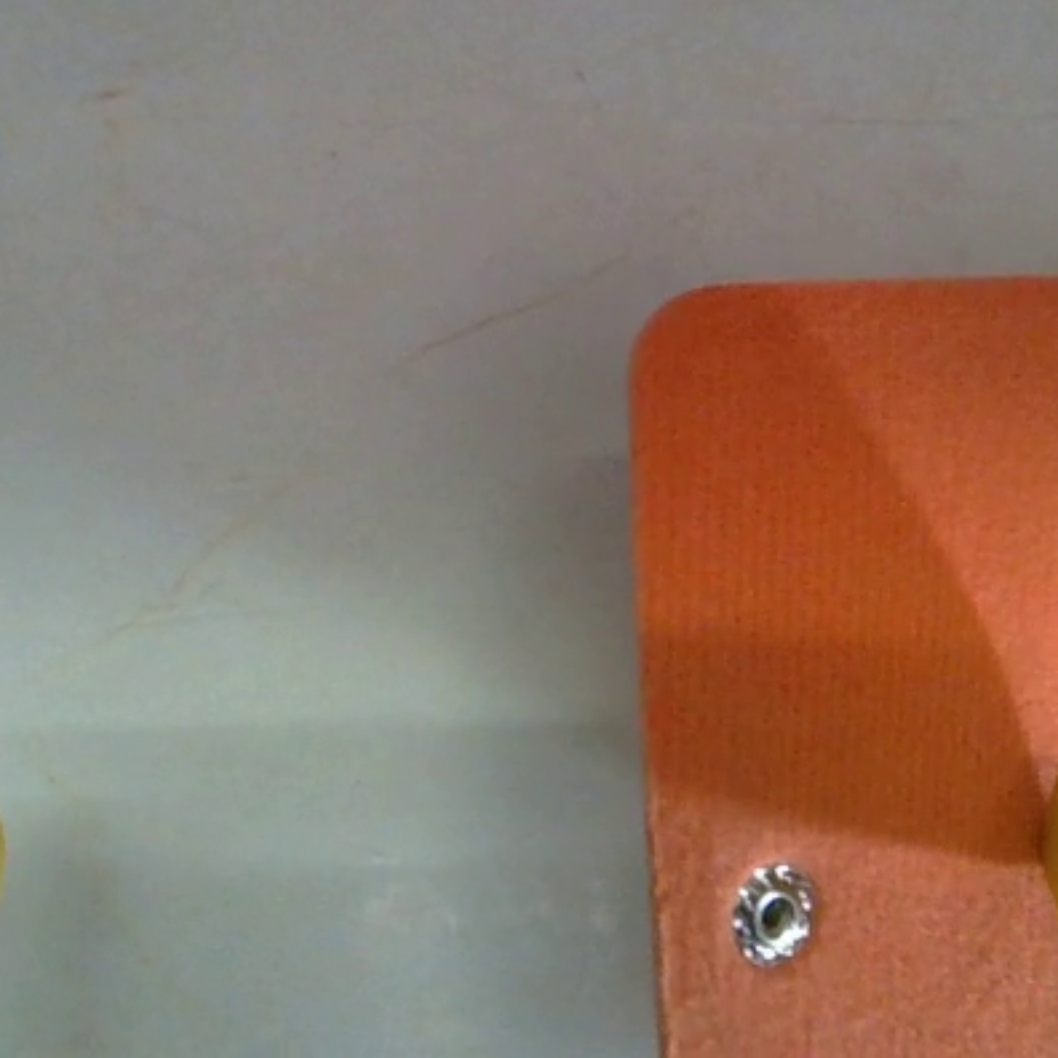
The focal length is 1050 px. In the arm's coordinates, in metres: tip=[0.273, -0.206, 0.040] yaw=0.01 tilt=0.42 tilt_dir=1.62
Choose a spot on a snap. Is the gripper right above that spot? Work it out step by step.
Snap: at (778, 917)
Spot straight below the gripper: (521, 717)
Gap right in the image ≈ 0.024 m
Gap up in the image ≈ -0.010 m
Image right, in the arm's axes = (cos(yaw), sin(yaw)) = (cos(0.01), sin(0.01)) = (1.000, 0.010)
Image up, in the arm's axes = (-sin(yaw), cos(yaw)) = (-0.010, 1.000)
Move = gap right × image right + gap up × image up = 0.024 × (1.000, 0.010) + (-0.010) × (-0.010, 1.000) = (0.024, -0.010) m
New position = tip + move = (0.273, -0.206) + (0.024, -0.010) = (0.297, -0.216) m
Distance to move = √(0.024² + (-0.010)²) = 0.026 m
Lined up (within 0.02 m)? 0.026 ≥ 0.02, so no
